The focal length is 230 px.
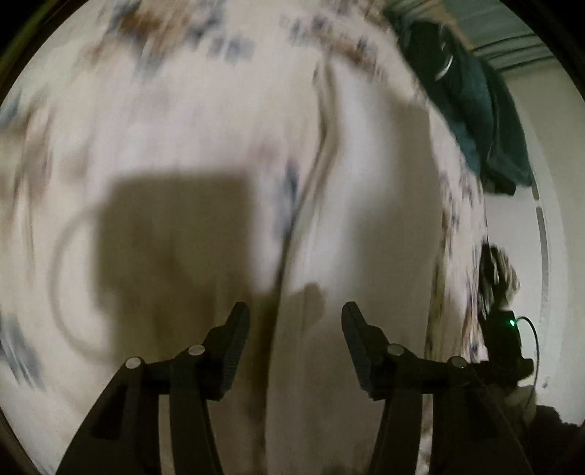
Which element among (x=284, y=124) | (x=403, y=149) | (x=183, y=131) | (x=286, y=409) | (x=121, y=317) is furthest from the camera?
(x=403, y=149)

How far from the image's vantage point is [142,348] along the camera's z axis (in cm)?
10.3

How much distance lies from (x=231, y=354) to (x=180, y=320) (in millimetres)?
62

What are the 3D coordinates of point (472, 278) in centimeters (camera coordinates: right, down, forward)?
(51.0, 9.2, 49.0)

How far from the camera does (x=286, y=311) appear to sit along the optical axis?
155mm

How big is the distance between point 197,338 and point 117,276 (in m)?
0.06

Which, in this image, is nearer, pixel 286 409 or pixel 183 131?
pixel 183 131

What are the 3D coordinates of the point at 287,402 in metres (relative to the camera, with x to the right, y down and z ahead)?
(-0.005, 0.126, 0.150)

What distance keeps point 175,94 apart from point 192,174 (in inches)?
2.78

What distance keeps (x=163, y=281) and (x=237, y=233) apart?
5.8 cm

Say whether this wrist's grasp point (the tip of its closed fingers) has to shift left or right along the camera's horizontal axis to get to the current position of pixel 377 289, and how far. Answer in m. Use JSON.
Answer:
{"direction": "right", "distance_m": 0.084}

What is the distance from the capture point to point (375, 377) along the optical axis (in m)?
0.07

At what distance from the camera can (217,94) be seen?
0.456 ft

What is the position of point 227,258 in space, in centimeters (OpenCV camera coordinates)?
(-4.3, 0.8, 14.0)

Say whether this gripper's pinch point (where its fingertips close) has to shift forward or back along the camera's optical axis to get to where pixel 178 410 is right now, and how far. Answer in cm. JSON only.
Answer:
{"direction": "back", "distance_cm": 8.6}

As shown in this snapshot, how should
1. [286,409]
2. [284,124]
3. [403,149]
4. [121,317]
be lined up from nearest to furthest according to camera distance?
[121,317] → [286,409] → [284,124] → [403,149]

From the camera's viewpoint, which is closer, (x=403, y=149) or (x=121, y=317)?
(x=121, y=317)

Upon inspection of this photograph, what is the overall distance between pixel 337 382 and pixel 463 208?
55.8 centimetres

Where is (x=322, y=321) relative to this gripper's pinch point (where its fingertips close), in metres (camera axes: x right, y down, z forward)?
(0.023, 0.025, 0.040)

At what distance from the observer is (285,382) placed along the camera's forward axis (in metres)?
0.15

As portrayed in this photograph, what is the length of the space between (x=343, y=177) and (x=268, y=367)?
0.17 metres

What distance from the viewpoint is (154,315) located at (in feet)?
0.36

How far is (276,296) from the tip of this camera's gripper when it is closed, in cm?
2.9

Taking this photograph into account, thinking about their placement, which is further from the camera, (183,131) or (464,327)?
(464,327)

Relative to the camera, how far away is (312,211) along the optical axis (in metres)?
0.18

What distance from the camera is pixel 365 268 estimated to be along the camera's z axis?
203 mm

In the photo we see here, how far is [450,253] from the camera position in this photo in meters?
0.36
